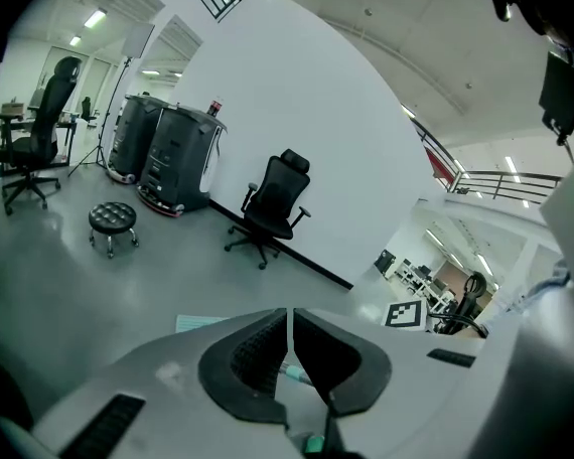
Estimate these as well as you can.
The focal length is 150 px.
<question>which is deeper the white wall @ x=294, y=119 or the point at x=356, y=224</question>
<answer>the point at x=356, y=224</answer>
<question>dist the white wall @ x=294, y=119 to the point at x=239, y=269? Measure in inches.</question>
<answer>roughly 69.9 in</answer>
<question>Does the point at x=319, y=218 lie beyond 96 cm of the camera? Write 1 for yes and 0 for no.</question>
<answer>1</answer>
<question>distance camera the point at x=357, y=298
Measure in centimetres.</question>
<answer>roughly 205.8 cm</answer>
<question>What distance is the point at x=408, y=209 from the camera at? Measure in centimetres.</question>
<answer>roughly 170.4 cm</answer>
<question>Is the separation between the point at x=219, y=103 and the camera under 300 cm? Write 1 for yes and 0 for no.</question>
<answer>1</answer>
